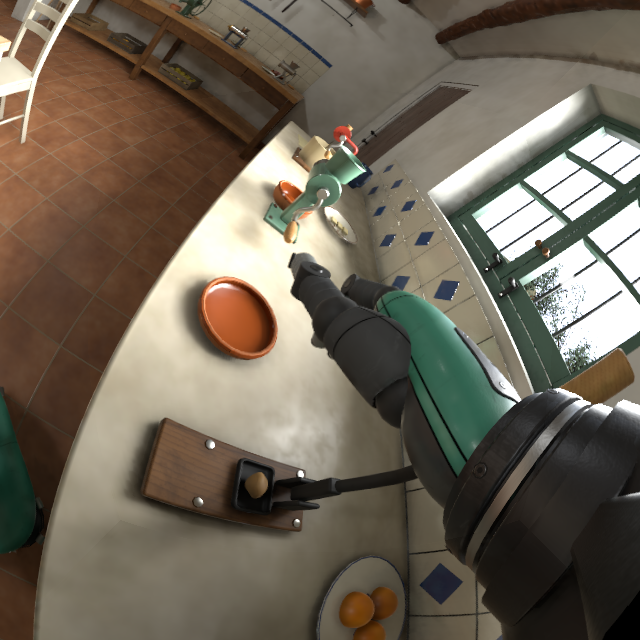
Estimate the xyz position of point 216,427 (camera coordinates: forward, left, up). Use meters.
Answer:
(0.369, 0.141, -0.147)

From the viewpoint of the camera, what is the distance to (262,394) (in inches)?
18.01

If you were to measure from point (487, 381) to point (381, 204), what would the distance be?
1552 millimetres

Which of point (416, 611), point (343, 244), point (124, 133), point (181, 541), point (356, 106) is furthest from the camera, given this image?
point (356, 106)

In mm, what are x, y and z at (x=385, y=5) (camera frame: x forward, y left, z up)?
(1797, -694, 3334)

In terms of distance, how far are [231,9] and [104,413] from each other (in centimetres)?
390.6

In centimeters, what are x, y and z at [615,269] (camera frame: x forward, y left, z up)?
(55.0, -86.9, 14.8)

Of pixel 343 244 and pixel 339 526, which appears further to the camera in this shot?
pixel 343 244

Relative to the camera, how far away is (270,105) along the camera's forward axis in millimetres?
2764

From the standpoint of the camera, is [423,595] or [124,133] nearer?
[423,595]

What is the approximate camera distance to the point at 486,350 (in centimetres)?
63.3

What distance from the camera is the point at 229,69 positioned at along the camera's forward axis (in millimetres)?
2000

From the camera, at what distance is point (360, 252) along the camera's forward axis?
1125 millimetres

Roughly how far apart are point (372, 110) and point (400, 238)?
8.608ft

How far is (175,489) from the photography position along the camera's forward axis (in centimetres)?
26.6

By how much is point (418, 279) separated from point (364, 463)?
0.642m

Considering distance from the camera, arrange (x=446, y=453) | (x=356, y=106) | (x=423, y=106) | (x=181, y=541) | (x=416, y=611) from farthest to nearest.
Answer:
(x=356, y=106)
(x=423, y=106)
(x=416, y=611)
(x=181, y=541)
(x=446, y=453)

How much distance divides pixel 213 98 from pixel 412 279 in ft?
10.652

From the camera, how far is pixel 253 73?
6.720ft

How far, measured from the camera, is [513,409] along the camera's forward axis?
6.3cm

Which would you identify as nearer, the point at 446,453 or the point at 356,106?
the point at 446,453

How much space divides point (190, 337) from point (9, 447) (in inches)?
27.99

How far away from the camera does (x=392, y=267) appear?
3.622 feet
